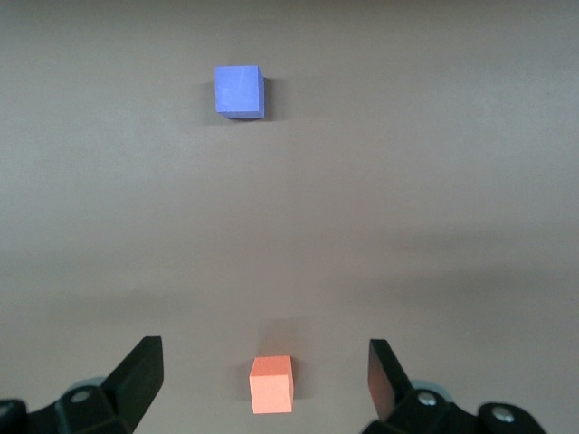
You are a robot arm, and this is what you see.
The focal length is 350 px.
Moving your eyes downward from the top of the picture, which do you hit first: the orange block @ (270, 377) or the blue block @ (240, 85)?
Answer:
the blue block
Reading the picture upward from its lower edge, which comes last, the blue block @ (240, 85) or the orange block @ (270, 377)?
Answer:
the blue block
